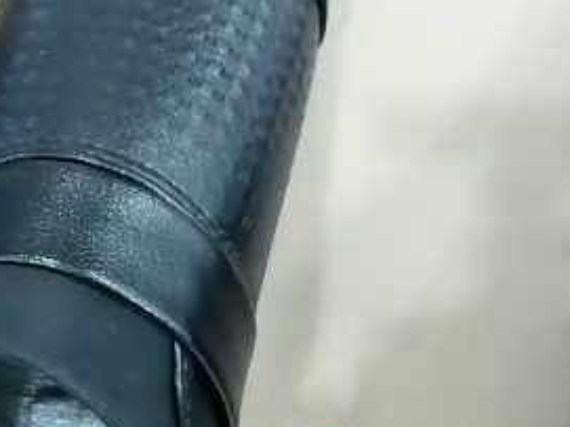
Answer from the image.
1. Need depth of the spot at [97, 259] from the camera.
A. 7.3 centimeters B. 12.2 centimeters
B. 12.2 centimeters
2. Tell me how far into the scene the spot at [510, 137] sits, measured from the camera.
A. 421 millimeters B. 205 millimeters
B. 205 millimeters
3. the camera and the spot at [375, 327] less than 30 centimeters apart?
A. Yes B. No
A. Yes
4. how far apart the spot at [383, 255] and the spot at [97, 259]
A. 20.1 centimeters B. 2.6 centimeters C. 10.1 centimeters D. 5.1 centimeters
C. 10.1 centimeters
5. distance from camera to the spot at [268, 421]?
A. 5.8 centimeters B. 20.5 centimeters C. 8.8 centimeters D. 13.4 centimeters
B. 20.5 centimeters
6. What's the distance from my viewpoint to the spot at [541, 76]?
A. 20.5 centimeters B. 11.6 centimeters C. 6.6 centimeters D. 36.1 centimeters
A. 20.5 centimeters
